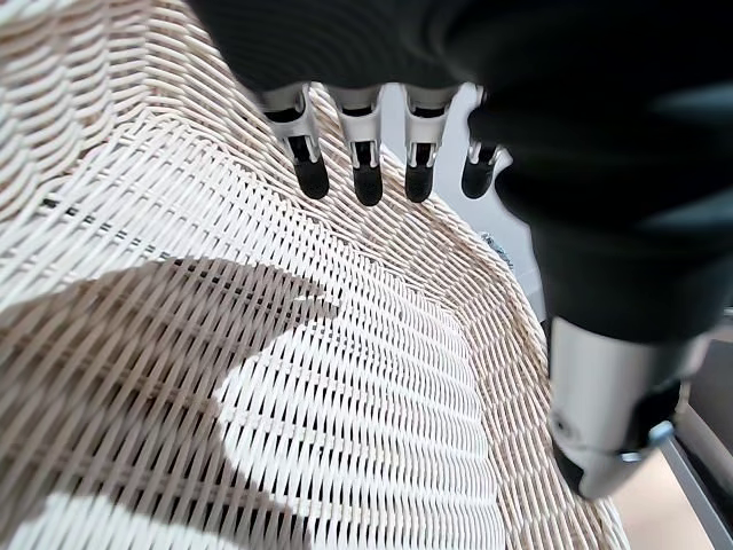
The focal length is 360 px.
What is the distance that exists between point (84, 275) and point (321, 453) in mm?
117

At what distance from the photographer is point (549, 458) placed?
231mm

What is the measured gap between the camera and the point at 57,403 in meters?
0.11

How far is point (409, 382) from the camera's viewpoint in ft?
0.75

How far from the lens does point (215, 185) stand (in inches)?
7.76

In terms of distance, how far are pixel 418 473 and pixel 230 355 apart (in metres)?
0.12

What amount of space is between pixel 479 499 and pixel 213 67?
288mm

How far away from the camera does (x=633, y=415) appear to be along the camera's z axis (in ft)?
0.21

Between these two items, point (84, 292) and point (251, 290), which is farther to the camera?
point (251, 290)

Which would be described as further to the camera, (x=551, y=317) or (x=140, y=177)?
(x=140, y=177)

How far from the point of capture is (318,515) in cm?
14.6

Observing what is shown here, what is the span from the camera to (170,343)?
140 mm

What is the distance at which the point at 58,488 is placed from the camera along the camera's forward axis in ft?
0.33

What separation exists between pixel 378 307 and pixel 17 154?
0.613ft

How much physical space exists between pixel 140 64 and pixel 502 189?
194 mm

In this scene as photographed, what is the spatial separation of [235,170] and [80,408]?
0.489ft

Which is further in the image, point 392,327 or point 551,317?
point 392,327

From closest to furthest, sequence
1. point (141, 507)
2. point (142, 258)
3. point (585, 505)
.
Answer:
1. point (141, 507)
2. point (142, 258)
3. point (585, 505)

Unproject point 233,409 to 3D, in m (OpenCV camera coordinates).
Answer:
(-0.056, 0.046, 0.144)

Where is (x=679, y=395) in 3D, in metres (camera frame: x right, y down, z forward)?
(0.054, 0.018, 0.064)

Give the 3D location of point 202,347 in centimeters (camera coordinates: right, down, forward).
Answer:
(-7.1, 2.2, 14.9)

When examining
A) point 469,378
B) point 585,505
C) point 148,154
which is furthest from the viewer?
point 469,378

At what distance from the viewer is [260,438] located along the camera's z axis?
0.14 metres
